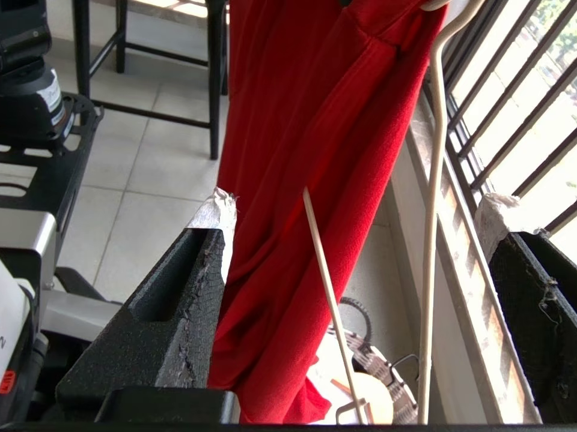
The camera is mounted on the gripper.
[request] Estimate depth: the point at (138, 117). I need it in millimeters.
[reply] 1461
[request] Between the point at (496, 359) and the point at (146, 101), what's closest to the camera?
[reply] point at (496, 359)
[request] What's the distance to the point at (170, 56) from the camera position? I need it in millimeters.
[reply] 1547
